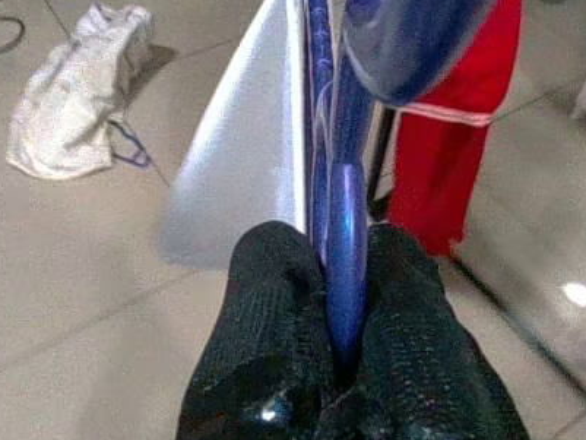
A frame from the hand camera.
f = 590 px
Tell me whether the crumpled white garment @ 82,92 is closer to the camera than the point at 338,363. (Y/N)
N
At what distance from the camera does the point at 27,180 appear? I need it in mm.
about 1166 mm
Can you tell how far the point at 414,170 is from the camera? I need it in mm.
about 771 mm
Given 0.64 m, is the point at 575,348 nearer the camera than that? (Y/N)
N
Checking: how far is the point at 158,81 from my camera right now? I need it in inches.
about 52.4 in
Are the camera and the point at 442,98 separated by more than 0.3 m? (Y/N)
Y
